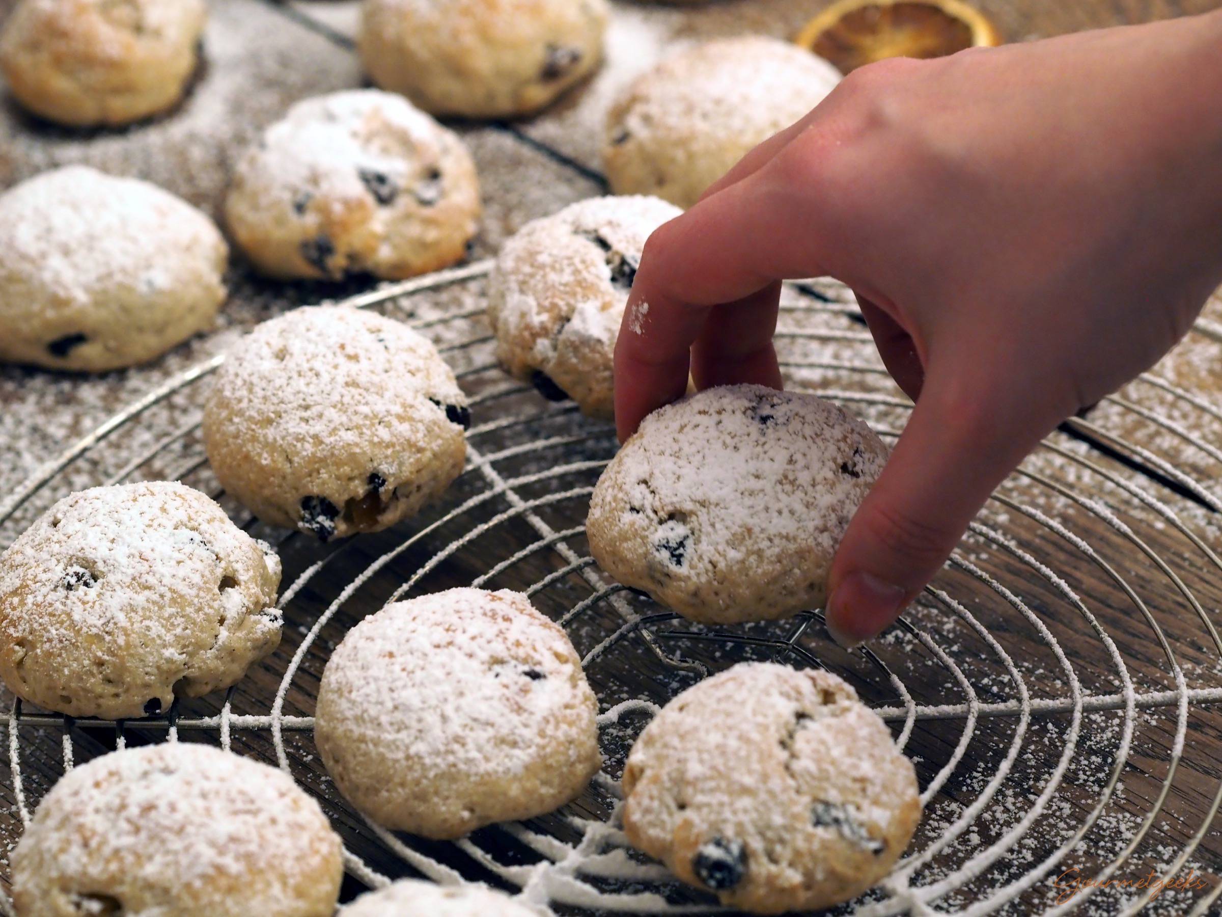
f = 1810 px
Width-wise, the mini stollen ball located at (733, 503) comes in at 2 inches.
